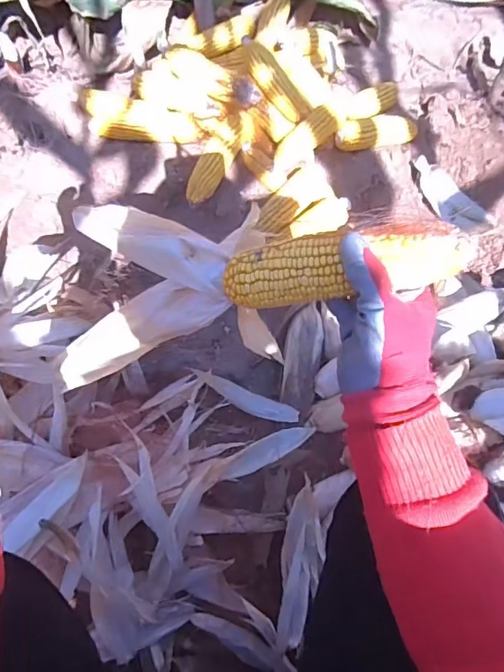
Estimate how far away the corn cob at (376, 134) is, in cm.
86.5
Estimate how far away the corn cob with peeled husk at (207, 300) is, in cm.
39.5
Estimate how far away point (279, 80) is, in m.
0.806
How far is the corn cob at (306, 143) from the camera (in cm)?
83.6
